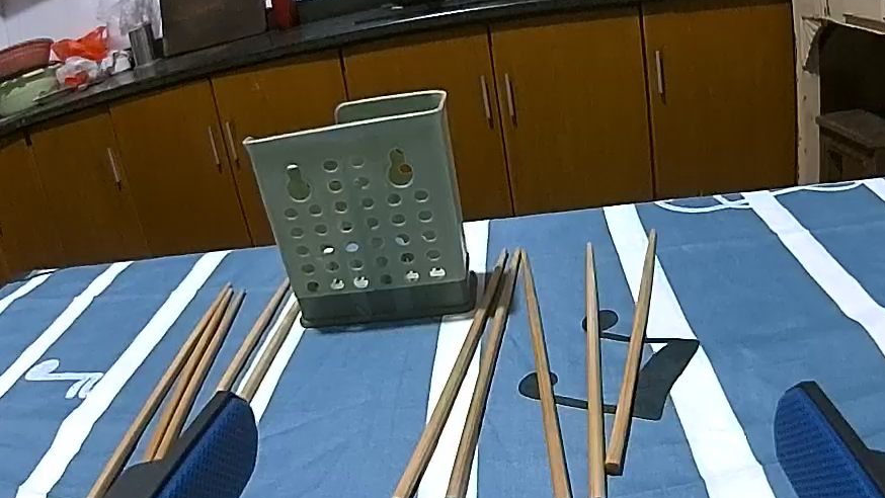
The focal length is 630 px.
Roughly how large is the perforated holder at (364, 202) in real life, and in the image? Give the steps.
Real span ≈ 15.5 cm
Opposite edges: (342, 104), (376, 319)
Span in the image = √((376 - 342)² + (319 - 104)²) = 218 px
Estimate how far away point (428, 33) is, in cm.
148.8
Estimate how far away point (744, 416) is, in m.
0.293
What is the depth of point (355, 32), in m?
1.474
